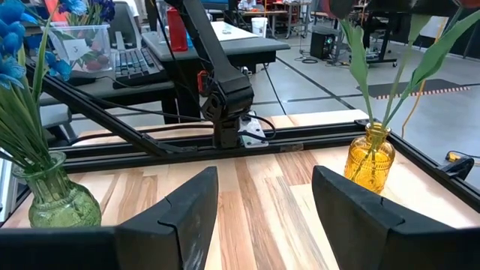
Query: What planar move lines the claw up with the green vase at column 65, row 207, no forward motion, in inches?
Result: Left 9in, down 5in
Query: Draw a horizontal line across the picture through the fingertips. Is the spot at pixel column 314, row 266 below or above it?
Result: Below
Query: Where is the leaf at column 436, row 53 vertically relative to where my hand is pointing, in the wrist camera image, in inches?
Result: Up 2in
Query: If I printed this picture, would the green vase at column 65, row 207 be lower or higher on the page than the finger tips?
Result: Lower
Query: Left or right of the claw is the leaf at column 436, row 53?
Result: Right
